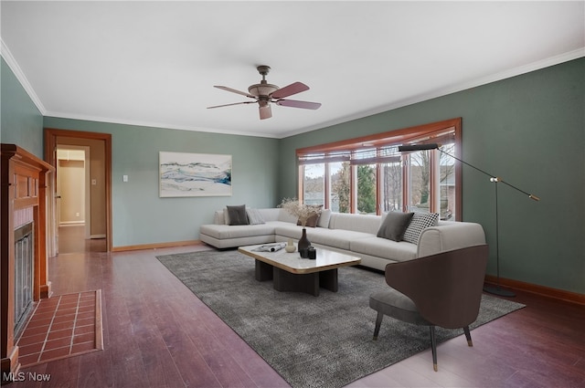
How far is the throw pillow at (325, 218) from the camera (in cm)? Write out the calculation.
Opposite edges: (327, 209), (322, 227)
True size ≈ 36.2 cm
Size in pixels = √((327 - 322)² + (227 - 209)²) = 19 px
Focal length ≈ 320 px
Distance = focal length · true size / size in pixels = 320 · 36.2 / 19 = 609.7 cm
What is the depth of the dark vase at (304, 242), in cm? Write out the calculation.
Opposite edges: (305, 227), (302, 257)
True size ≈ 36.2 cm
Size in pixels = √((305 - 302)² + (257 - 227)²) = 30 px
Distance = focal length · true size / size in pixels = 320 · 36.2 / 30 = 386.1 cm
